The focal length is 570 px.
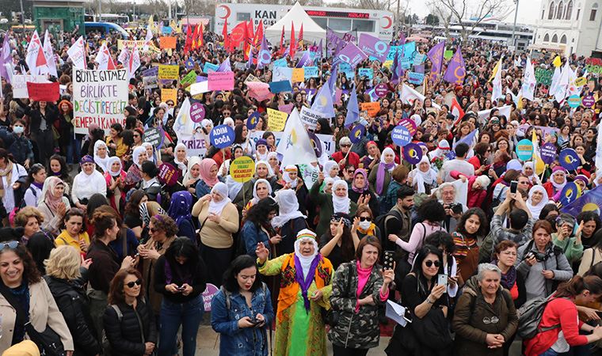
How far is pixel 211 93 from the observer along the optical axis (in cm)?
1398

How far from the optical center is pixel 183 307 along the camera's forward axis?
16.0ft

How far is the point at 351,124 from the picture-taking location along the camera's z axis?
37.0ft

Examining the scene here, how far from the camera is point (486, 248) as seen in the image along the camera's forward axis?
5.61 metres

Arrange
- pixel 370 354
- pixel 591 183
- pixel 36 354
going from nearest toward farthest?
pixel 36 354
pixel 370 354
pixel 591 183

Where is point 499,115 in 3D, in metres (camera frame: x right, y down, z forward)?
(4.24, -1.35, 12.30)

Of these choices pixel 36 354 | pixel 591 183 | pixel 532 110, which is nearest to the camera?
pixel 36 354

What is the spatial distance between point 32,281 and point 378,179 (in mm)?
4773

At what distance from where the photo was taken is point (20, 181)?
22.8 ft

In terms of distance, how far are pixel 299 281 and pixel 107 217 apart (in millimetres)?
1804

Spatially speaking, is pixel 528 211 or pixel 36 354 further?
pixel 528 211

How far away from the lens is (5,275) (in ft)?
12.8

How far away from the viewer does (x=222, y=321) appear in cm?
431

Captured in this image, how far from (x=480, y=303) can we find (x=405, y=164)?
4193 millimetres

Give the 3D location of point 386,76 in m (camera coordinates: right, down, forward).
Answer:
(3.10, -3.68, 20.77)

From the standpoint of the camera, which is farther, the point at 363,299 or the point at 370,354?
the point at 370,354

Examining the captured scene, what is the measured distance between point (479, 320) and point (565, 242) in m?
1.67

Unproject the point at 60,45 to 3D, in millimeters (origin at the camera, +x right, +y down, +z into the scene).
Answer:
(-13852, -7645, 33125)

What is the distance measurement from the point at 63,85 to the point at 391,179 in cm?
914

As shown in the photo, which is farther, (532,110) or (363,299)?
(532,110)

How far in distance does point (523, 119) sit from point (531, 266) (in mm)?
8353

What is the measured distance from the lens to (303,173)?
7.42 meters

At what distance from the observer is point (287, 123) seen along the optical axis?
8.09 m
